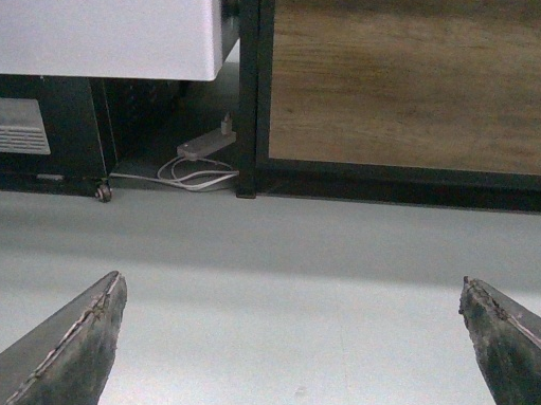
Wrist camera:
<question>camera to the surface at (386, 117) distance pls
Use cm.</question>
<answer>96</answer>
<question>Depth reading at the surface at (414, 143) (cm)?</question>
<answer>99</answer>
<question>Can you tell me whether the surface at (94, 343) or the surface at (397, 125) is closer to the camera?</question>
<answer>surface at (94, 343)</answer>
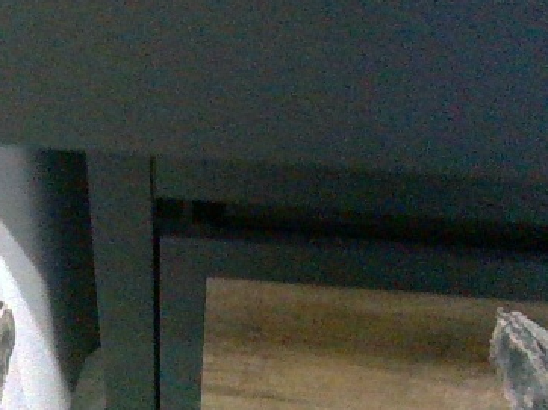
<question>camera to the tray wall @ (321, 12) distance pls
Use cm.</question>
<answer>20</answer>
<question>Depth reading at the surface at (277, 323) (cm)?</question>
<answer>31</answer>
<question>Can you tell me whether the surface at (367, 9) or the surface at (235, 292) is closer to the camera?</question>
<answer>surface at (367, 9)</answer>
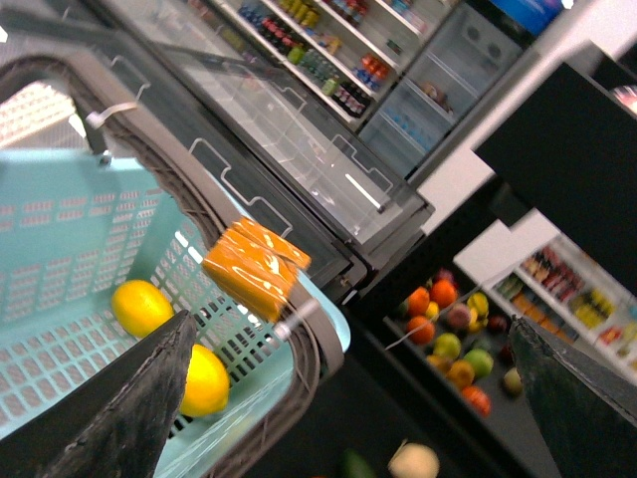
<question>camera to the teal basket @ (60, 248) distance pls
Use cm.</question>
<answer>38</answer>
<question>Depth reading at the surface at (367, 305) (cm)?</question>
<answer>93</answer>
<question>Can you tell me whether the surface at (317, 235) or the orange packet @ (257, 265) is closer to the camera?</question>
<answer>orange packet @ (257, 265)</answer>
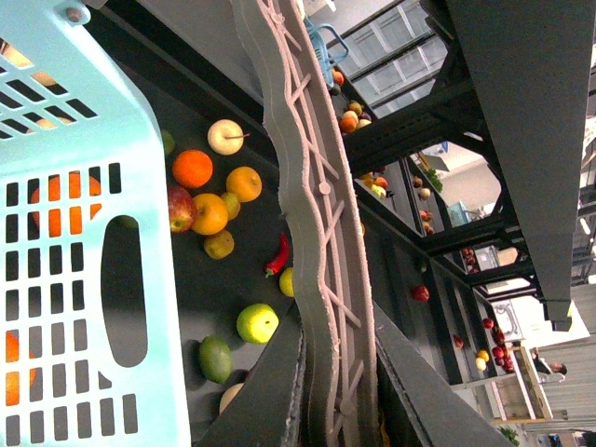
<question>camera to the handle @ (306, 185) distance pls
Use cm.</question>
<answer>8</answer>
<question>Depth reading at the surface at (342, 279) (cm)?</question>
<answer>8</answer>
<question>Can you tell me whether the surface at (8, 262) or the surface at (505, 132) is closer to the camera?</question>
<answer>surface at (8, 262)</answer>
